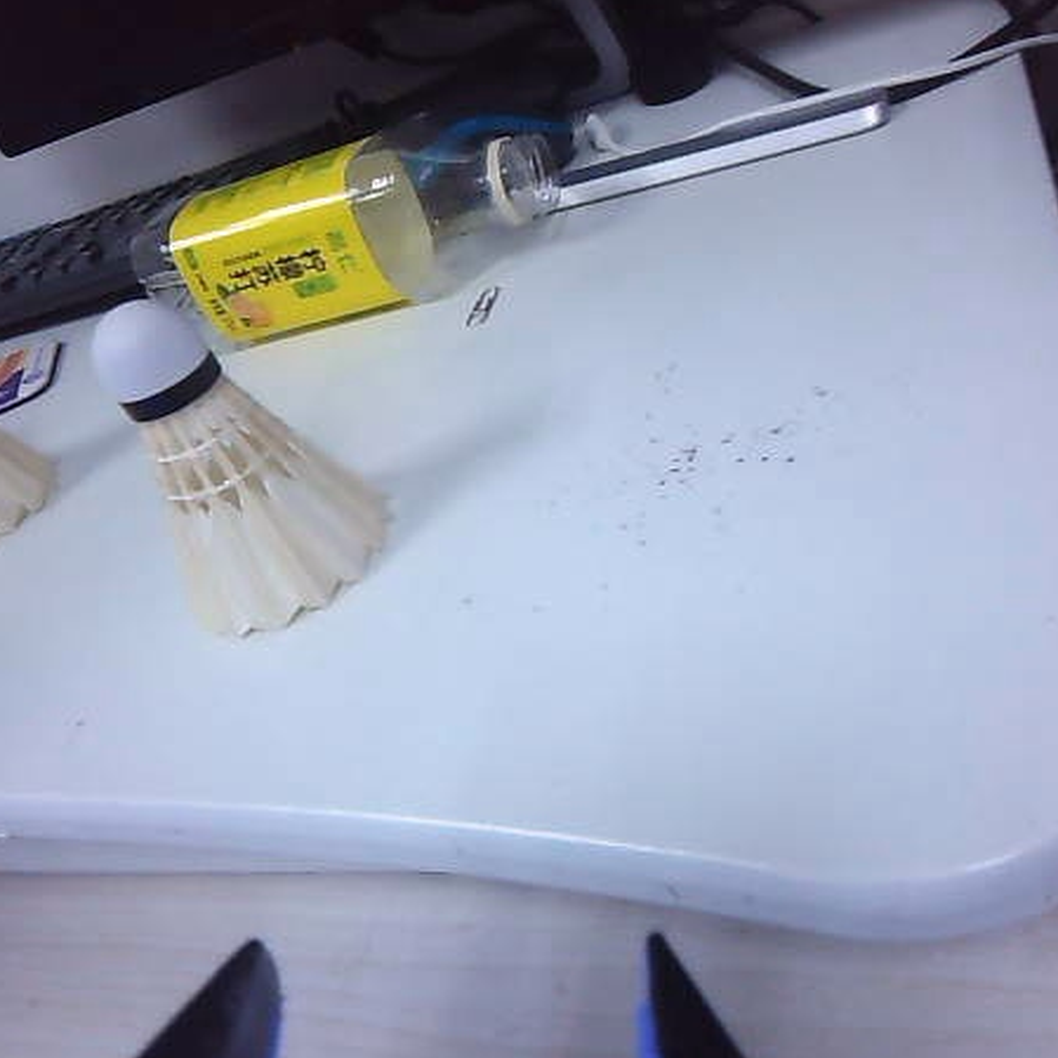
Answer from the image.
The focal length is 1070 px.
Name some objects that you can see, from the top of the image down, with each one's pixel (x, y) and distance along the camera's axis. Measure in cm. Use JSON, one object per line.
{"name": "black cable", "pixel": [366, 41], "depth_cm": 55.9}
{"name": "white cable", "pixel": [594, 130], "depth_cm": 48.8}
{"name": "silver metal bar", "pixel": [759, 137], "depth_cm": 41.1}
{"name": "plastic bottle", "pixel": [406, 213], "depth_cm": 41.1}
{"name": "white feather shuttlecock", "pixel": [267, 526], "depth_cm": 27.7}

